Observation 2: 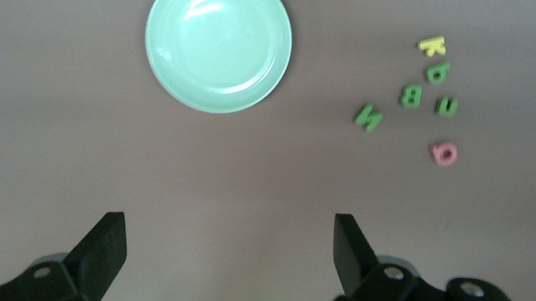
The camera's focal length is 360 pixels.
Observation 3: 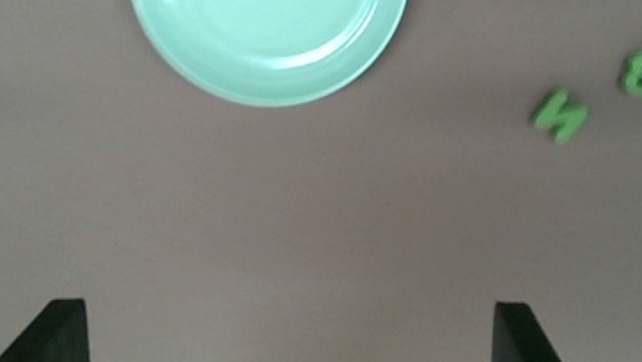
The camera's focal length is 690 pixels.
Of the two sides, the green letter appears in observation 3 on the right.
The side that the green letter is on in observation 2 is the right.
